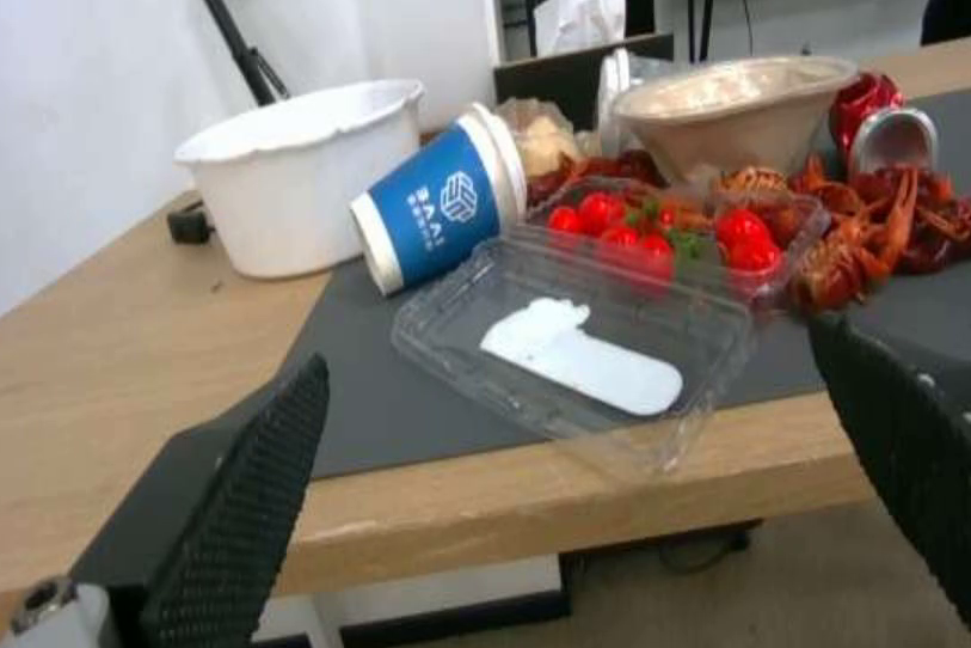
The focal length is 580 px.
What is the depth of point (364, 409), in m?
0.309
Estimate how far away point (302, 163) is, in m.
0.440
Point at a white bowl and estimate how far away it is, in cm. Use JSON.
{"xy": [283, 167], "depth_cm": 43.9}
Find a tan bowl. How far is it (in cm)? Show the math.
Position in the image: (737, 114)
Opposite edges: (629, 130), (828, 109)
Apparent span = √((828 - 629)² + (130 - 109)²) = 200 px
True span ≈ 14.4 cm
Depth = focal length × true span / apparent span = 580 × 14.4 / 200 = 41.8 cm
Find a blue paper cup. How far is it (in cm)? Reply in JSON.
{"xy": [458, 191], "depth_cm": 40.9}
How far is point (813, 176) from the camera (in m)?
0.414
